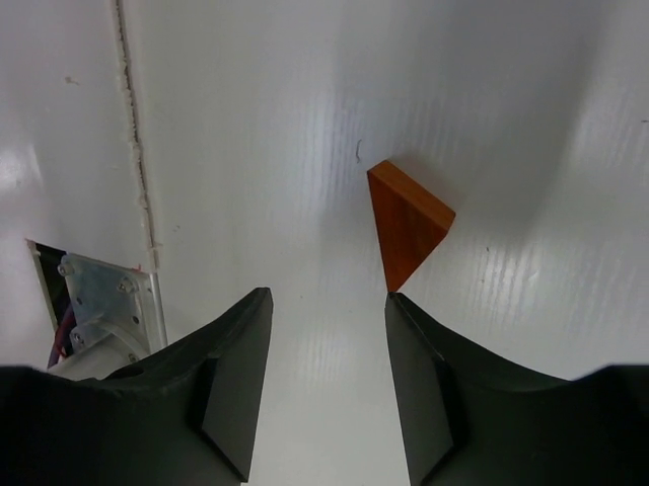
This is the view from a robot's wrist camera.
1. What depth would a depth sensor at the camera report for the reddish-orange wedge at <408, 225>?
16.3cm.
2. Is the camera closer to pixel <595, 237> than to pixel <230, 42>?
Yes.
3. How far is the reddish-orange wedge at <408, 225> from pixel <285, 346>?
13.0cm.
4. the depth at pixel <416, 27>?
16.2cm.
5. Work out how far pixel <79, 111> is from the camera's viewpoint.
24.5cm.
